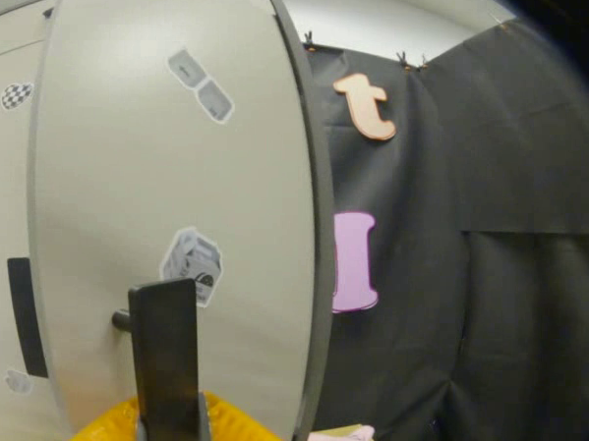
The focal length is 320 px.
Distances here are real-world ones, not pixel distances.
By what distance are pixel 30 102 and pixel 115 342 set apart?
0.494 feet

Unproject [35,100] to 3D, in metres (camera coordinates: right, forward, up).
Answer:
(-0.117, 0.110, 0.079)

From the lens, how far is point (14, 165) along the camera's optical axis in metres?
0.111

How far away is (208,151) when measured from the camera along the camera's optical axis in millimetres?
144

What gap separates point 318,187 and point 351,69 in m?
0.695

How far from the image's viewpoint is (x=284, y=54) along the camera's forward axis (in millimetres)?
160

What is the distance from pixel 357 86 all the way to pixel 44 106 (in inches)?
28.15

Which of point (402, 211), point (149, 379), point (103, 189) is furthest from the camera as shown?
point (402, 211)

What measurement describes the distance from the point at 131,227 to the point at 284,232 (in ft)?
0.242

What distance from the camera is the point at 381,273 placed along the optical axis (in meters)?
0.649

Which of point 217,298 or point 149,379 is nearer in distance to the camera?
point 149,379

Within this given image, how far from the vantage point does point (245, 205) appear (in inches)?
5.92

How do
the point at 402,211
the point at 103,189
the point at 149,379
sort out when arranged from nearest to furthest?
the point at 149,379 < the point at 103,189 < the point at 402,211

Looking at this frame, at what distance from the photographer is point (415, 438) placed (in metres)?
0.682

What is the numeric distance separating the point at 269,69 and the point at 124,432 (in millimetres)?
201

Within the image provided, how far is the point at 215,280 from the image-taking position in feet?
0.469

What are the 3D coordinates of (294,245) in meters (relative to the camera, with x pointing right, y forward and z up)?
(0.000, 0.160, -0.014)

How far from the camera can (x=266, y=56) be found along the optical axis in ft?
0.514

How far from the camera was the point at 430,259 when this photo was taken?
697 millimetres

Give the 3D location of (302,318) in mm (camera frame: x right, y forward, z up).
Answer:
(6, 161, -58)

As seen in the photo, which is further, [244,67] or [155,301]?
[244,67]

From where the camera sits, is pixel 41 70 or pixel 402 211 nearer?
pixel 41 70

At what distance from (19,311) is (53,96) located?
128mm
